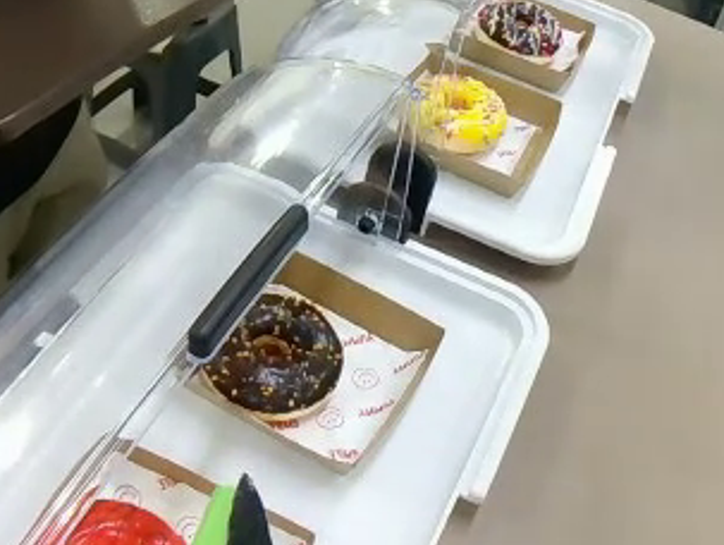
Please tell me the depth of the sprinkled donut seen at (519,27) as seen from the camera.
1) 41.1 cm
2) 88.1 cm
2) 88.1 cm
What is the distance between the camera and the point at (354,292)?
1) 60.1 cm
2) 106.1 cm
1) 60.1 cm
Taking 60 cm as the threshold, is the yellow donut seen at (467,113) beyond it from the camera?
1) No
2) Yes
2) Yes
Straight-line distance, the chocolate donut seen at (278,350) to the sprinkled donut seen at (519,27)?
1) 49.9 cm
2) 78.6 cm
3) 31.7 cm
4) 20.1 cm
1) 49.9 cm
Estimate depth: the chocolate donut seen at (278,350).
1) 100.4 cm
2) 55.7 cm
2) 55.7 cm
